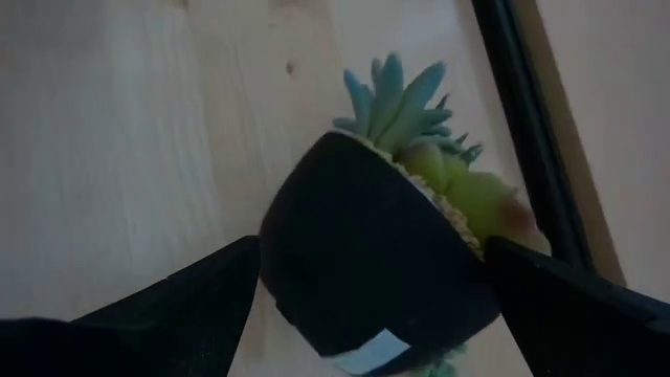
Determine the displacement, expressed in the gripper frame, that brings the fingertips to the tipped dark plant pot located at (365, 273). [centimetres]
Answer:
0.2 cm to the left / 0.1 cm down / 1.2 cm back
